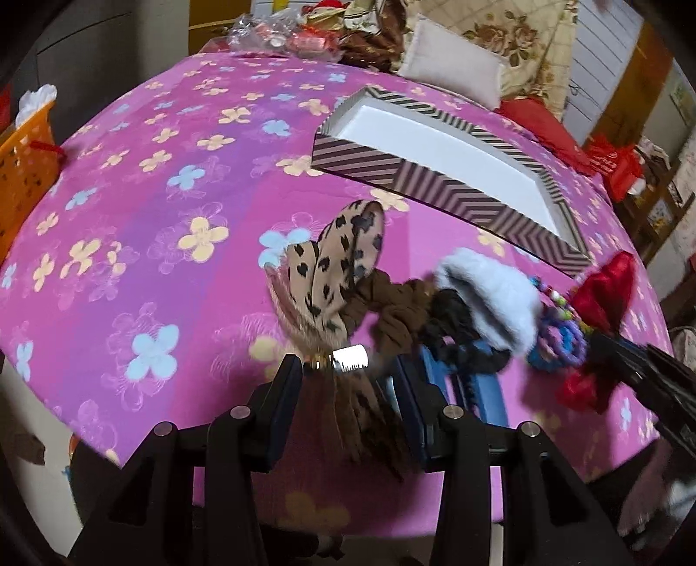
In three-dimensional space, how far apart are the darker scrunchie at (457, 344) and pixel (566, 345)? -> approx. 6.0 inches
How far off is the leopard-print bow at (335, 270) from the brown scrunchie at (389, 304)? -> approx. 1.5 inches
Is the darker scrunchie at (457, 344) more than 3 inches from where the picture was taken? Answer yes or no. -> yes
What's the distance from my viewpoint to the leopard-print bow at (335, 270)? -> approx. 4.9 inches
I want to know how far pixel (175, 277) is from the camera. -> approx. 5.9 inches
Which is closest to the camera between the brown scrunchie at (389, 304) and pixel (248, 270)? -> the brown scrunchie at (389, 304)
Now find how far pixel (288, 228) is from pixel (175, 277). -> approx. 3.5 inches
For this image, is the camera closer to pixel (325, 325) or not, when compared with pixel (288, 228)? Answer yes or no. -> yes
